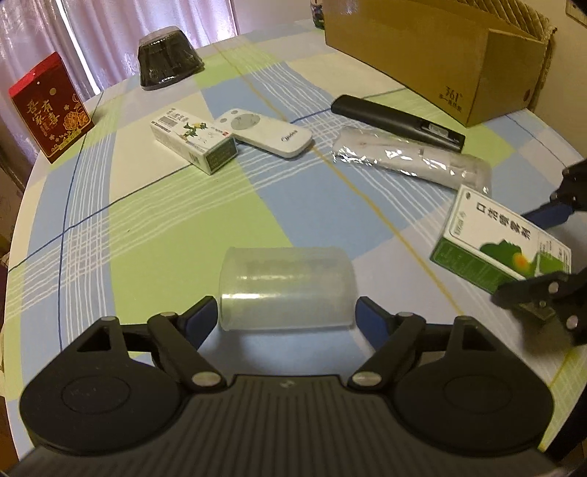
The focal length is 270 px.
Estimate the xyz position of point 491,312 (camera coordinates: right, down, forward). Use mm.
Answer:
(140, 54, 143)

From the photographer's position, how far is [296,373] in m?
0.144

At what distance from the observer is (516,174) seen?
0.210 m

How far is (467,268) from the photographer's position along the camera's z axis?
0.494 feet

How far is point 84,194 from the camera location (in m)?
0.264

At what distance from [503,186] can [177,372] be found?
0.292 m

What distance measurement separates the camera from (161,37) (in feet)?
1.161

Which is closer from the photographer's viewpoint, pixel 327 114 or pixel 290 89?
pixel 327 114

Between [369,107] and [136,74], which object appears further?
[136,74]

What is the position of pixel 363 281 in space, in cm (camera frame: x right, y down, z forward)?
(4.9, 3.1, 17.2)

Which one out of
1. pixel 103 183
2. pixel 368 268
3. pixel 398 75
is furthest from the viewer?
pixel 398 75

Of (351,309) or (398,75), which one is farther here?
(398,75)

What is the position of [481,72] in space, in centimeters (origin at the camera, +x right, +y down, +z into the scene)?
(20.3, -16.8, 19.4)

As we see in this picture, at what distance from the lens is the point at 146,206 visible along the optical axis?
9.31 inches

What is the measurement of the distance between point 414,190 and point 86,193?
357 mm

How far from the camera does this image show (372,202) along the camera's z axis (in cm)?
20.8

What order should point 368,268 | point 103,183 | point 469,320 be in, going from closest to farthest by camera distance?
point 469,320, point 368,268, point 103,183

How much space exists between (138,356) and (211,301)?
0.086 m

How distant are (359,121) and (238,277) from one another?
22.4 cm

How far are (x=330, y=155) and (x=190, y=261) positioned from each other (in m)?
0.155

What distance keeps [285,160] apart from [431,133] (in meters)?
0.152

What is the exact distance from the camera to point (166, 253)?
7.98 inches

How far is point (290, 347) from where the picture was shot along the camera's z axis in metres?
0.153
